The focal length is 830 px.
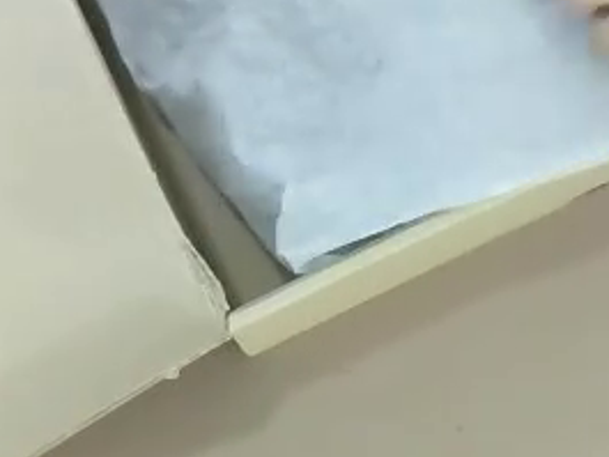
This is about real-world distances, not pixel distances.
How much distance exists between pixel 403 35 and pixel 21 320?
173mm

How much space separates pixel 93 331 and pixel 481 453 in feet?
0.627

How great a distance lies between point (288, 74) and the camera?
29.9 centimetres

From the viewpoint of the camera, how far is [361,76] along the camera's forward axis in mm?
284

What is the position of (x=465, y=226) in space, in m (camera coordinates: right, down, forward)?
(0.055, -0.001, 0.283)

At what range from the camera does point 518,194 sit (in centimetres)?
27.6

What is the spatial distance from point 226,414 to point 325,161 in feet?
0.490

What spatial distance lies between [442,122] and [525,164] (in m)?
0.031

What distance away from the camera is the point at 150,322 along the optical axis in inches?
10.51

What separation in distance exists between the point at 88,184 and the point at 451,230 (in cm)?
12.5

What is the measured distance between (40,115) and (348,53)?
0.368 ft

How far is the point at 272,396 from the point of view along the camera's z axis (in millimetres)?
374

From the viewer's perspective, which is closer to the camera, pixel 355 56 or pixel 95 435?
pixel 355 56

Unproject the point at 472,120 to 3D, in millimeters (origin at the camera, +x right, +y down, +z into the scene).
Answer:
(56, -37, 276)

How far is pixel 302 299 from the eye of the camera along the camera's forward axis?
267mm

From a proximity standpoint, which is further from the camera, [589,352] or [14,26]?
[589,352]

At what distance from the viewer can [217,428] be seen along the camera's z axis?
14.61 inches

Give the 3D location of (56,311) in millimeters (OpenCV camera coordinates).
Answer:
(-89, 28, 289)

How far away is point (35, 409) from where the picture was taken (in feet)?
0.975

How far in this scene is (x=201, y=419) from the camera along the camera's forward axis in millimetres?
372
